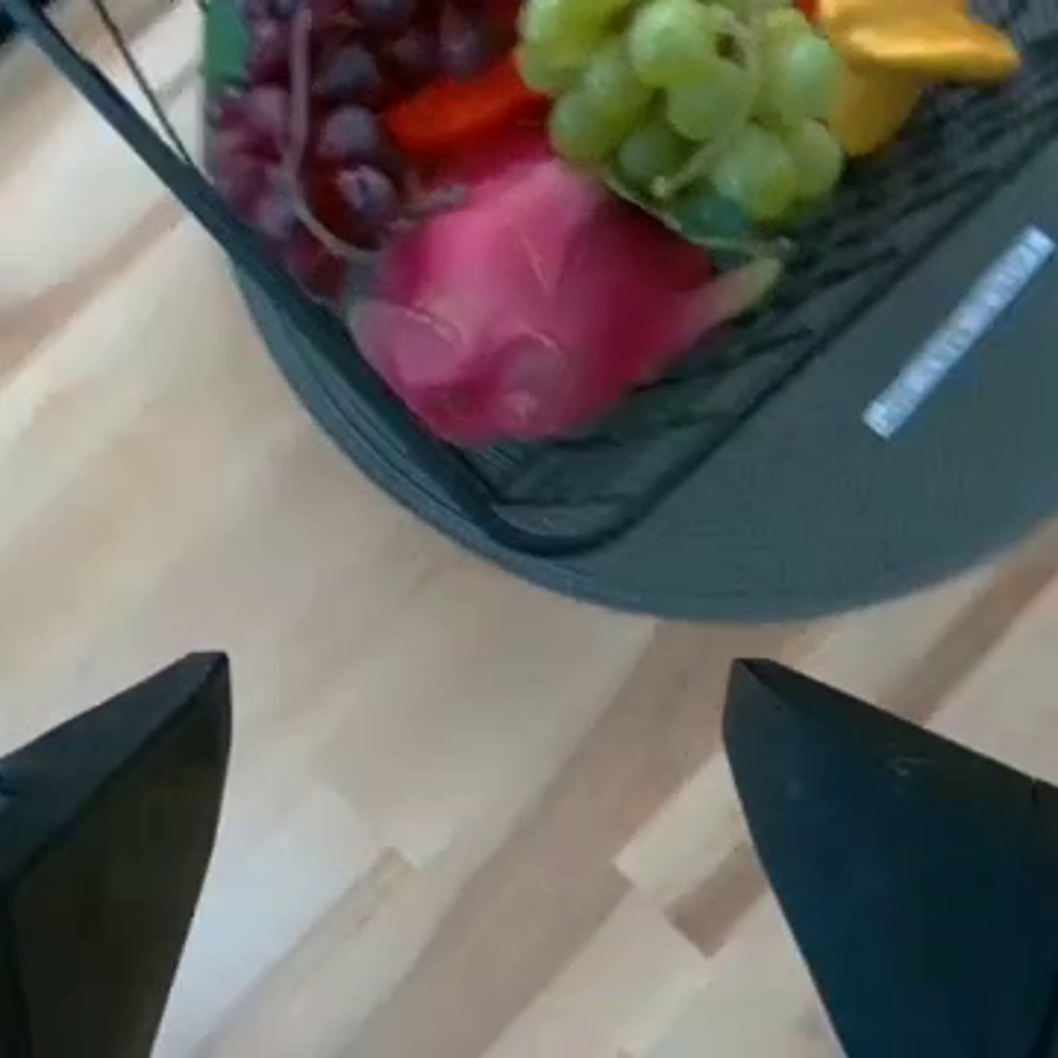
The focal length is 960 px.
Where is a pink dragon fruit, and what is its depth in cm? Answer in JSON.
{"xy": [539, 298], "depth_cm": 25.1}
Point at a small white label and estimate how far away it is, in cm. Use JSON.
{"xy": [891, 409], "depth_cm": 33.7}
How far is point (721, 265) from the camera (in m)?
0.274
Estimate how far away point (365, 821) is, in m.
0.323
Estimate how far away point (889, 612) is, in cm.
32.9
